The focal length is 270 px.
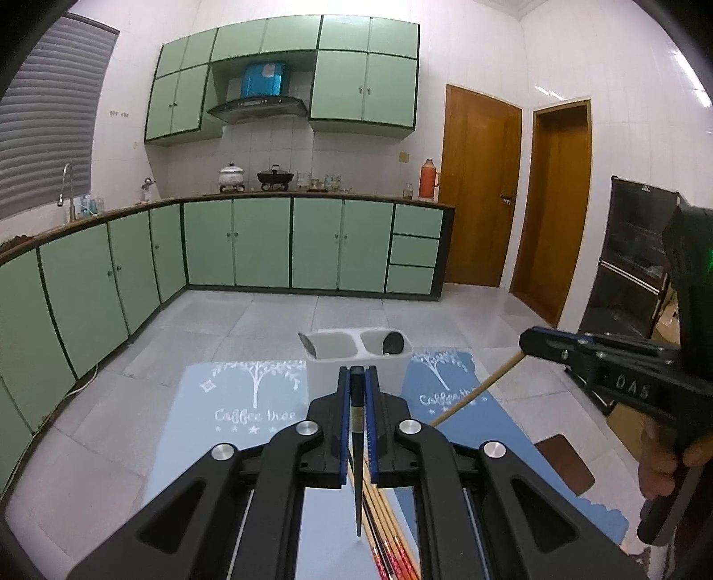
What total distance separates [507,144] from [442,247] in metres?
1.475

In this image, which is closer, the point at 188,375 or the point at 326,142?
the point at 188,375

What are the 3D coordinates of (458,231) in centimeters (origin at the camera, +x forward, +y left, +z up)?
(248.4, -100.3, 70.2)

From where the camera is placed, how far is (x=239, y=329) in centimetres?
154.9

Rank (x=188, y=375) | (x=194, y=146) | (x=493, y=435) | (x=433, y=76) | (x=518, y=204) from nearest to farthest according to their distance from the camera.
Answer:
(x=493, y=435)
(x=188, y=375)
(x=433, y=76)
(x=194, y=146)
(x=518, y=204)

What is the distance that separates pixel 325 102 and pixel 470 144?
141.8cm

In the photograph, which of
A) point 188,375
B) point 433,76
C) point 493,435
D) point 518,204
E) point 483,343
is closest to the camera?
point 493,435

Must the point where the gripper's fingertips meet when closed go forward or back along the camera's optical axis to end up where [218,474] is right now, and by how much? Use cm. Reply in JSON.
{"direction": "back", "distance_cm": 8.0}

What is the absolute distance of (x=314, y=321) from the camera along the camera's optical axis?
1.734 metres

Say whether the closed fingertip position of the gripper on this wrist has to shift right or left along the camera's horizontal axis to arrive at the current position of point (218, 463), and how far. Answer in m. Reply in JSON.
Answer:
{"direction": "left", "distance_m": 0.035}

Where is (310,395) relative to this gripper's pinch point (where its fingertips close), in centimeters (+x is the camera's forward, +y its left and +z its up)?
(24.5, 6.6, -9.7)

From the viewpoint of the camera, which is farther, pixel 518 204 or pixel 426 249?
pixel 518 204

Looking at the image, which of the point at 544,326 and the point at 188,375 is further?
the point at 544,326

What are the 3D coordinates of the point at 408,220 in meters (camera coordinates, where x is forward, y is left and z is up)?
(1.895, -0.377, 0.600)

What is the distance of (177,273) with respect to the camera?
5.988 feet

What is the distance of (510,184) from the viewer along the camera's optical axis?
2290 mm

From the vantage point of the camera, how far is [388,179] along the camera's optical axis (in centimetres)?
225.9

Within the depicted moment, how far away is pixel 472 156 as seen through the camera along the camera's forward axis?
217.5cm

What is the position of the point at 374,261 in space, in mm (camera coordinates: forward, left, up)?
(2018, -132, 314)

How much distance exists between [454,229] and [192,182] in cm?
262.1

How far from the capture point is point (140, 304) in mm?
1333

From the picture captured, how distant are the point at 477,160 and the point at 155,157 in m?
3.089

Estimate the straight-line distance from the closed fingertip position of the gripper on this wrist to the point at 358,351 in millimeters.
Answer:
232

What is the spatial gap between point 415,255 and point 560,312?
136.4 cm

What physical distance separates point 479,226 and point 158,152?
3267mm

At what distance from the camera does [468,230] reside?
2482 millimetres

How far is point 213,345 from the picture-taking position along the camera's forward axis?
136.8cm
